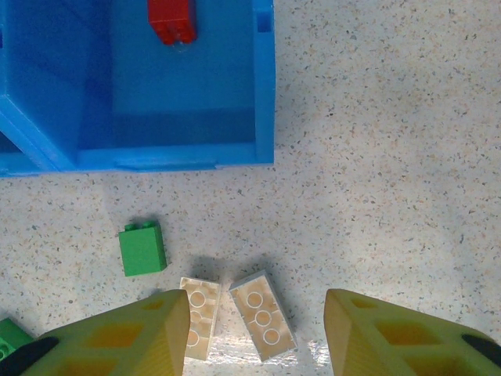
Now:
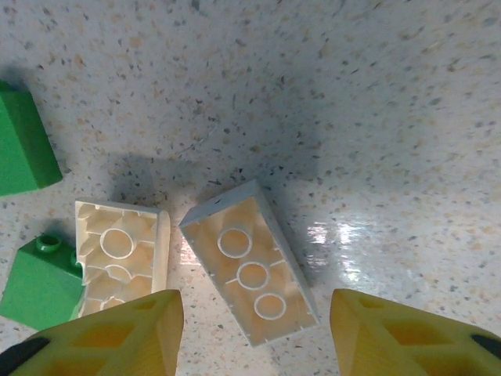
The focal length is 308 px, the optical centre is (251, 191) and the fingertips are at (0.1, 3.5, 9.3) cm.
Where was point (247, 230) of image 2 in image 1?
[261, 293]
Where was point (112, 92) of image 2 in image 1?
[198, 226]
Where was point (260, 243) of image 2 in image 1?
[267, 301]
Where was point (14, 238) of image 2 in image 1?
[133, 299]
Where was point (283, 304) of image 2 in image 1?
[278, 335]
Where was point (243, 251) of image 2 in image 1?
[258, 304]
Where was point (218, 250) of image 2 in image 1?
[246, 304]
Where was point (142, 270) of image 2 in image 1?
[207, 315]
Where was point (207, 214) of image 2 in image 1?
[242, 285]
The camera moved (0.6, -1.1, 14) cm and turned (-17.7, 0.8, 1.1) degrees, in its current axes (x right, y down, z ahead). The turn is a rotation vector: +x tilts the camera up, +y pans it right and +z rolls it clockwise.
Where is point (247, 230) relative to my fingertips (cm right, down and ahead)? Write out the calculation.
In image 1: (261, 293)
Lens distortion: small
Corrected for the turn = (261, 293) rotated by (17.7, -0.8, -1.1) degrees = (257, 194)
Shift in y = 194 − 230 = -36 px
Pixels from centre = 194 − 191 = 3 px
Depth = (focal length × move down − pixels from centre × move ahead) ÷ shift = (308 × (-1.1) − 3 × 14) ÷ (-36) = (-338.8 − 42) ÷ (-36) = -380.8 ÷ (-36) = 10.6 cm
Right of the camera = (x − centre x) × depth ÷ focal length = (247 − 251) × 10.6 ÷ 308 = -0.1 cm
Down from the camera = (y − centre y) × depth ÷ focal length = (230 − 191) × 10.6 ÷ 308 = 1.3 cm
From the fingertips = (right, down, depth) − fingertips = (-0.1, 1.3, 10.6) − (0.1, 3.5, 9.3) = (-0.2, -2.2, 1.3) cm
Between the fingers? no
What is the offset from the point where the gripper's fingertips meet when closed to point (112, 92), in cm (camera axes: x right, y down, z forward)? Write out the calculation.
In image 1: (198, 226)
Lens distortion: small
Corrected for the turn = (198, 226) rotated by (17.7, -0.8, -1.1) degrees = (193, 131)
Shift in x = 193 − 112 = 81 px
Pixels from centre = 193 − 251 = -58 px
Depth = (focal length × move right − pixels from centre × move ahead) ÷ shift = (308 × 0.6 − (-58) × 14) ÷ 81 = (184.8 − (-812)) ÷ 81 = 996.8 ÷ 81 = 12.3 cm
Right of the camera = (x − centre x) × depth ÷ focal length = (112 − 251) × 12.3 ÷ 308 = -5.6 cm
Down from the camera = (y − centre y) × depth ÷ focal length = (92 − 191) × 12.3 ÷ 308 = -4.0 cm
From the fingertips = (right, down, depth) − fingertips = (-5.6, -4.0, 12.3) − (0.1, 3.5, 9.3) = (-5.7, -7.5, 3.0) cm
Between the fingers? no
